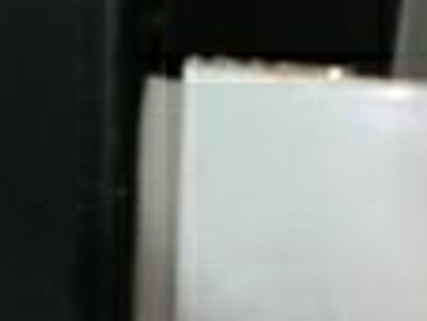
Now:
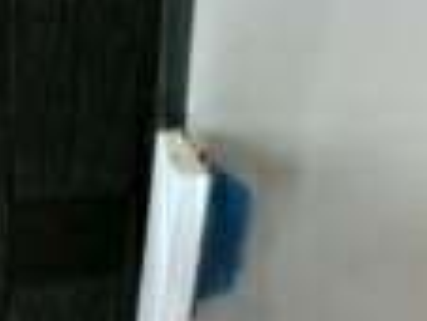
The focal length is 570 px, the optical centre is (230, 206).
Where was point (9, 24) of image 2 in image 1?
out of view
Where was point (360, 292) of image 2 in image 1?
out of view
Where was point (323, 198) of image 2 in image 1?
out of view
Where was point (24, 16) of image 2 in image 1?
out of view
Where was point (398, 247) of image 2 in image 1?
out of view
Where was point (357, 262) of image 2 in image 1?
out of view
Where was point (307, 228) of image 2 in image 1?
out of view
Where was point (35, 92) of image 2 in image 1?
out of view
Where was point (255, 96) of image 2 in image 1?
out of view
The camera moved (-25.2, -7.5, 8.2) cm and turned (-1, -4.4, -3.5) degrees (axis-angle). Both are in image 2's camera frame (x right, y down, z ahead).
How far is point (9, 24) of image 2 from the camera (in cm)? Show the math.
Same point in image 1: out of view, so can't triangulate
Estimated depth ≈ 14.5 cm
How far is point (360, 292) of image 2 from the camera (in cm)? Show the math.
Same point in image 1: out of view, so can't triangulate
Estimated depth ≈ 12.9 cm
